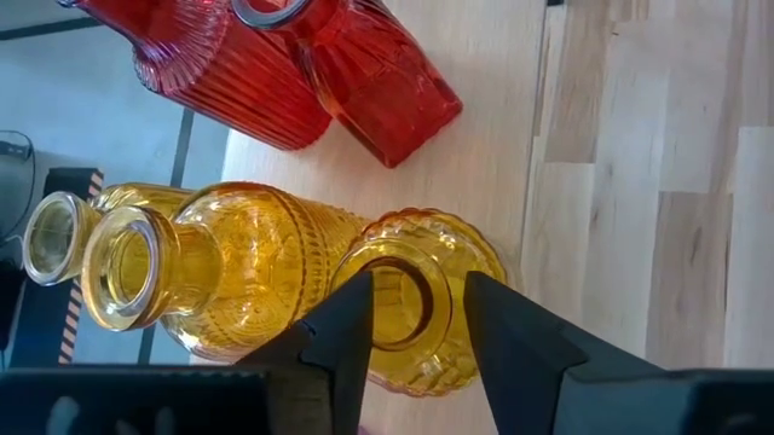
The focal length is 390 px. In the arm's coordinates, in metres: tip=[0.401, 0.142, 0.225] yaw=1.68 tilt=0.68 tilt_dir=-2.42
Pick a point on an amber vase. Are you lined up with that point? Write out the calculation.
Amber vase: pixel (416, 296)
Where the gripper would land if lowered vertically: (425, 289)
Error right in the picture ≈ 0.000 m
Error up in the picture ≈ -0.002 m
Picture right, in the arm's axes = (cos(yaw), sin(yaw)) = (cos(1.68), sin(1.68)) = (-0.109, 0.994)
Picture up, in the arm's axes = (-sin(yaw), cos(yaw)) = (-0.994, -0.109)
Move = error right × picture right + error up × picture up = 0.000 × (-0.109, 0.994) + (-0.002) × (-0.994, -0.109) = (0.002, 0.000) m
New position = tip + move = (0.401, 0.142) + (0.002, 0.000) = (0.403, 0.142) m
Length of the move = √(0.002² + 0.000²) = 0.002 m
Lined up (within 0.02 m)? 0.002 < 0.02, so yes
